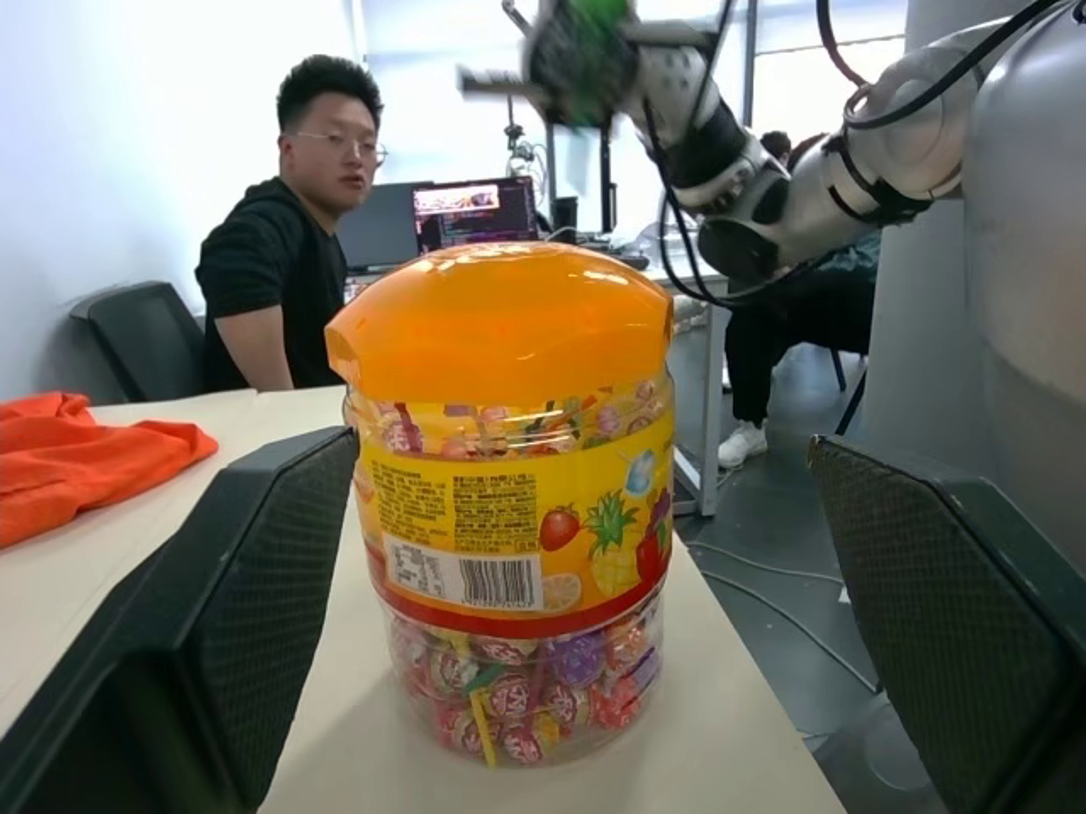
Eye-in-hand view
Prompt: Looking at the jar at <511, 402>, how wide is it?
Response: 12 cm.

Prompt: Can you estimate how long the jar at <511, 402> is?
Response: 20 cm.

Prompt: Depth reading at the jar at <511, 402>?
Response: 22 cm.

